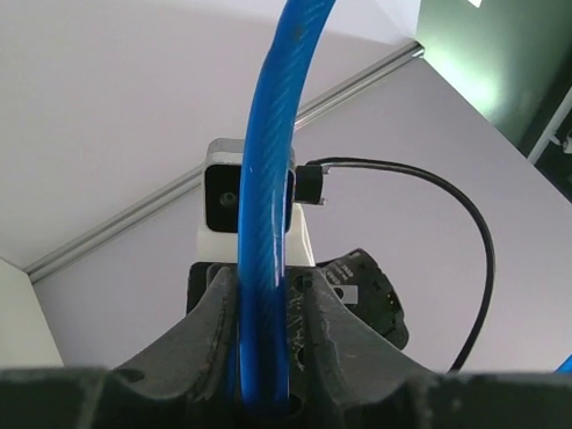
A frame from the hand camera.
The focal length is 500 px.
The spot at (182, 126): more than 40 cm from the lens or not? Reply YES or NO.

YES.

Does the gap between the lens and the spot at (421, 96) exceed 300 cm? Reply YES or NO.

NO.

Find the depth of the spot at (56, 113). A rough figure will do. Answer in a sentence.

I'd say 71 cm.

